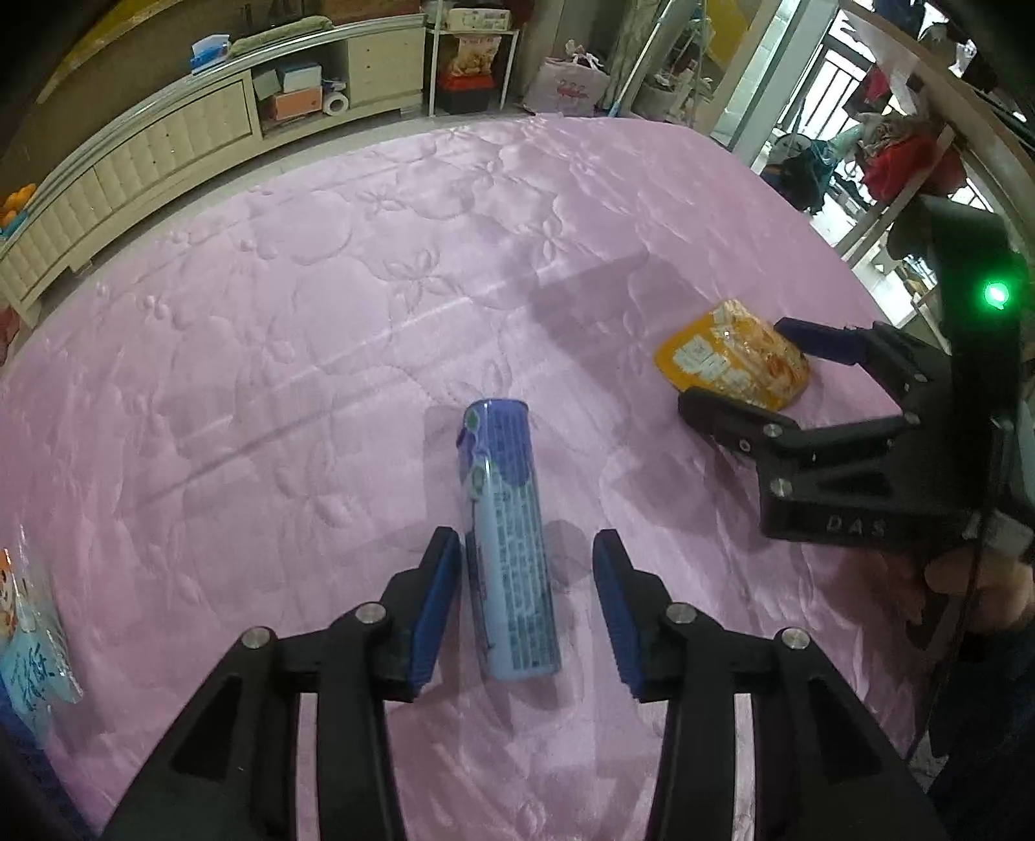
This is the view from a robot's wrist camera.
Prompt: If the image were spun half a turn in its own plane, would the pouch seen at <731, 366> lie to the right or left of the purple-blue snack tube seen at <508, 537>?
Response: left

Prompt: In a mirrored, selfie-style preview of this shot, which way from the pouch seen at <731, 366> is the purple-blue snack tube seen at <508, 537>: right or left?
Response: right

